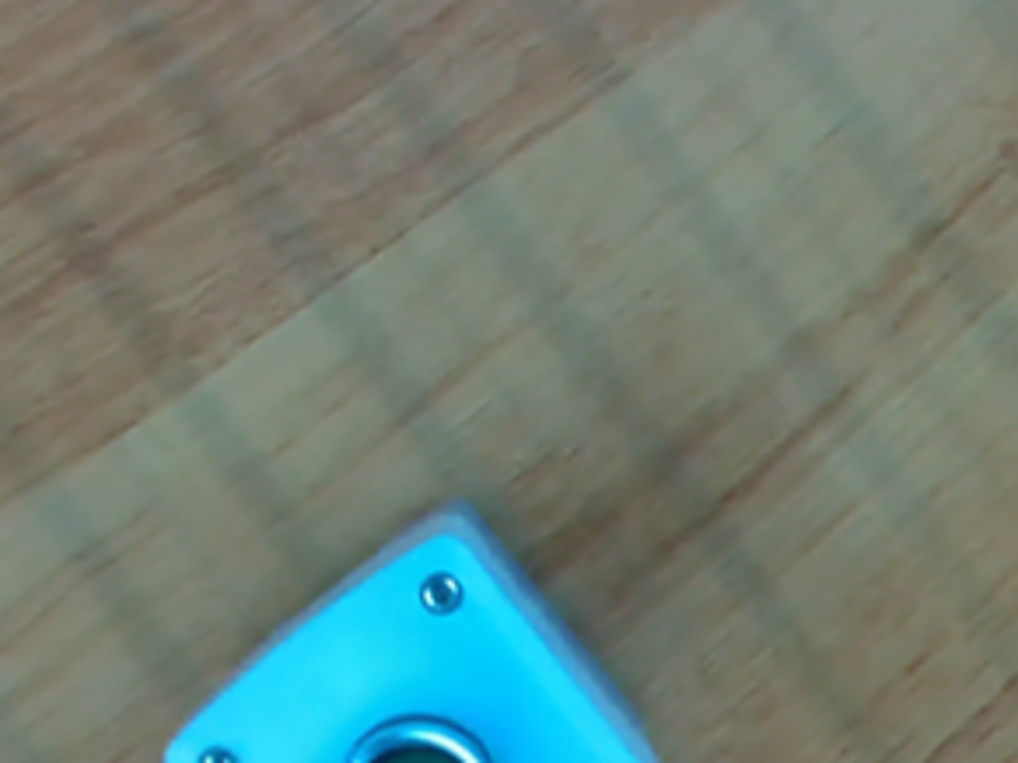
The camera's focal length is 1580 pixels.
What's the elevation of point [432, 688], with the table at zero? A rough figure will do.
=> Its height is 3 inches.
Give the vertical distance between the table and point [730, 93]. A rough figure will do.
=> Its height is 0 inches.
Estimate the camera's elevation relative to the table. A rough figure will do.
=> The camera is at 14 inches.
